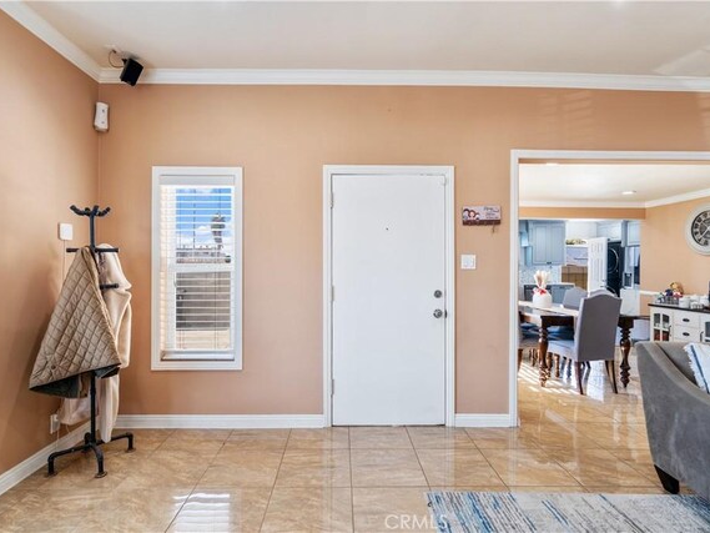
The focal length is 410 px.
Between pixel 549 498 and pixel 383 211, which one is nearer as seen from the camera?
pixel 549 498

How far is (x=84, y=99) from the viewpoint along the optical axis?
118 inches

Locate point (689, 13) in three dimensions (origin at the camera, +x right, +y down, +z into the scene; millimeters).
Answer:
(1957, -1483, 2469)

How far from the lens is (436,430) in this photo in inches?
126

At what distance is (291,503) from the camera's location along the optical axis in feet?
7.23

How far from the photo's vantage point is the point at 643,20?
2551mm

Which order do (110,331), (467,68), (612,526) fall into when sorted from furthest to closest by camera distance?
(467,68), (110,331), (612,526)

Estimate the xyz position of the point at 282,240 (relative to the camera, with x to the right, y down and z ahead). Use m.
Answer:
(-0.56, -0.20, 3.22)

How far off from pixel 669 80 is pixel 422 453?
342 cm

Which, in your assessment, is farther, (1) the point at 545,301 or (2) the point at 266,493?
(1) the point at 545,301

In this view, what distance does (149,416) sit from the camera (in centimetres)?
318

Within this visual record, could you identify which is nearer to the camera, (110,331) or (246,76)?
(110,331)

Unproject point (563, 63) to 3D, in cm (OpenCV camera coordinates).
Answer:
(153, -149, 308)

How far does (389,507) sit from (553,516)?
82 centimetres

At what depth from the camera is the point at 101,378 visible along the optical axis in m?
2.64

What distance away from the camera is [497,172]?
329cm

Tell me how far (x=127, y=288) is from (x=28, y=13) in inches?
68.8

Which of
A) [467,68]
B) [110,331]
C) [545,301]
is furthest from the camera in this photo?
[545,301]

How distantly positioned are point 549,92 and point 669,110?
0.98 m

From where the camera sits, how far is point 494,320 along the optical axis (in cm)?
328

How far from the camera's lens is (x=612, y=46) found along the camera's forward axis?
112 inches

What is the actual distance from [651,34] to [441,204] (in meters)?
1.68

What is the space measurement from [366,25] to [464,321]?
7.21 ft
